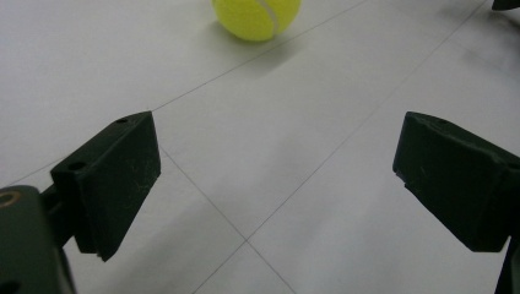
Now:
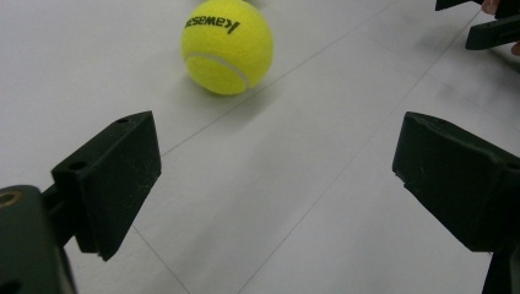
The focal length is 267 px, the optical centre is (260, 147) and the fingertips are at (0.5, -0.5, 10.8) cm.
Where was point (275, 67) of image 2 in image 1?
[299, 23]
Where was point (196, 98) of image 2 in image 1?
[223, 43]
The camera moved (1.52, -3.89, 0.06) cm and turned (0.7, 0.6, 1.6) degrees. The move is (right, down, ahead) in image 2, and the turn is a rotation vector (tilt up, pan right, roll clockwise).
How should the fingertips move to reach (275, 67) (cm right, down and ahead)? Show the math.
Match in image 1: (299, 23)
Lens distortion: small
Corrected for the turn = (299, 23) rotated by (-0.7, -0.6, -1.6) degrees = (293, 26)
Parallax in y = 26 − 67 = -41 px
Pixels from centre = 26 − 147 = -121 px
Depth = (focal length × move down − pixels from centre × move ahead) / parallax = (267 × (-3.89) − (-121) × 0.06) / (-41) = (-1038.63 − (-7.26)) / (-41) = -1031.37 / (-41) = 25.2 cm
Right of the camera = (x − centre x) × depth / focal length = (275 − 260) × 25.2 / 267 = 1.4 cm
Down from the camera = (y − centre y) × depth / focal length = (67 − 147) × 25.2 / 267 = -7.6 cm
Offset = (right, down, depth) − fingertips = (1.4, -7.6, 25.2) − (0.5, -0.5, 10.8) = (0.9, -7.1, 14.4) cm
Would closing now pinch that exact spot? no
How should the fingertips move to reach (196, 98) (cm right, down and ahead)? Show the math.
Match in image 1: (223, 43)
Lens distortion: small
Corrected for the turn = (223, 43) rotated by (-0.7, -0.6, -1.6) degrees = (217, 48)
Parallax in y = 48 − 98 = -50 px
Pixels from centre = 48 − 147 = -99 px
Depth = (focal length × move down − pixels from centre × move ahead) / parallax = (267 × (-3.89) − (-99) × 0.06) / (-50) = (-1038.63 − (-5.94)) / (-50) = -1032.69 / (-50) = 20.7 cm
Right of the camera = (x − centre x) × depth / focal length = (196 − 260) × 20.7 / 267 = -5.0 cm
Down from the camera = (y − centre y) × depth / focal length = (98 − 147) × 20.7 / 267 = -3.8 cm
Offset = (right, down, depth) − fingertips = (-5.0, -3.8, 20.7) − (0.5, -0.5, 10.8) = (-5.5, -3.3, 9.9) cm
Would closing now pinch that exact spot? no
